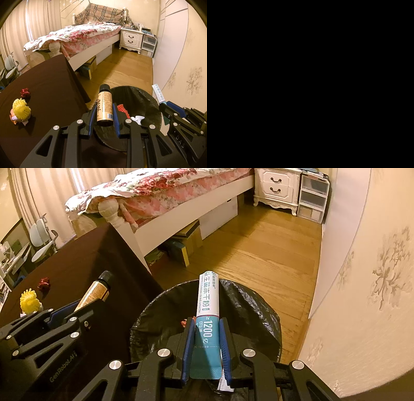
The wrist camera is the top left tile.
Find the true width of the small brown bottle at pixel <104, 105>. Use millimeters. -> about 22 millimeters
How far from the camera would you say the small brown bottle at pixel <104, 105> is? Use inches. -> about 4.2 inches
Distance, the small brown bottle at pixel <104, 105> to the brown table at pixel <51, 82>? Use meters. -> about 0.172 meters
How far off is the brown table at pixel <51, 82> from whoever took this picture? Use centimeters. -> about 18.7 centimeters
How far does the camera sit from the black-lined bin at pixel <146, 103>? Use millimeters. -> about 291 millimeters
